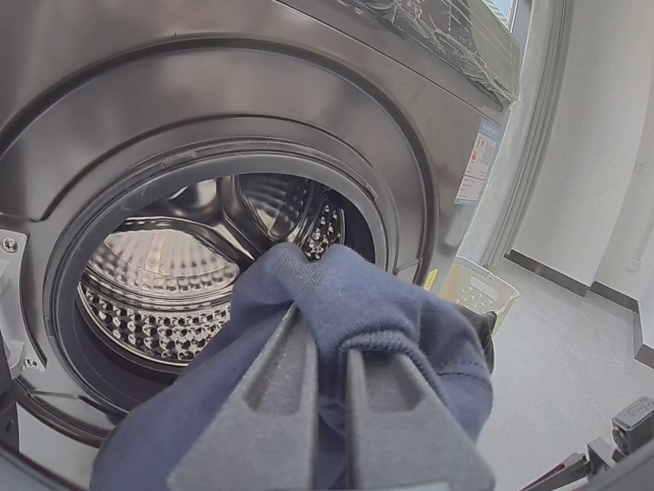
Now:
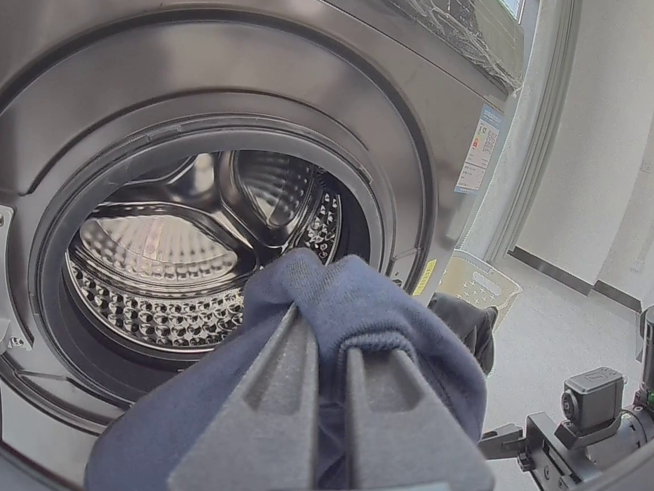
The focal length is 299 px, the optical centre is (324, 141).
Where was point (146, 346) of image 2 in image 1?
[152, 360]
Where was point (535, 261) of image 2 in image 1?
[531, 264]
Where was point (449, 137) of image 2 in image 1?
[448, 150]
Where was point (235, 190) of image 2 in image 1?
[237, 203]
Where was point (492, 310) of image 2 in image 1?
[490, 315]
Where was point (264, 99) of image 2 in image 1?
[274, 124]
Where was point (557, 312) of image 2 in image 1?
[554, 314]
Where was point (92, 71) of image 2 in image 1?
[106, 99]
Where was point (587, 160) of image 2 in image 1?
[581, 163]
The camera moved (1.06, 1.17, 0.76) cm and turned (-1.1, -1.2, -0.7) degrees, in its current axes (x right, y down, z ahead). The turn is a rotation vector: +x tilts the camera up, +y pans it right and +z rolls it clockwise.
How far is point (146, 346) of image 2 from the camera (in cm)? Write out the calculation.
Match in image 1: (152, 360)
Lens distortion: too large to triangulate
Depth ≈ 26.6 cm
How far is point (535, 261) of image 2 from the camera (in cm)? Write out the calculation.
Match in image 1: (531, 264)
Lens distortion: too large to triangulate
Depth ≈ 187.4 cm
